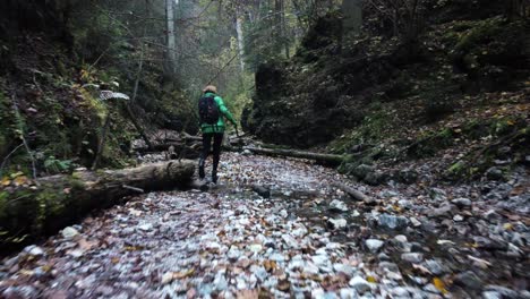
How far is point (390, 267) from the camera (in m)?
3.092
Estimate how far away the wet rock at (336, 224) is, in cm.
441.6
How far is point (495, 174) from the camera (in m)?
5.152
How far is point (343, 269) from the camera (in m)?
3.039
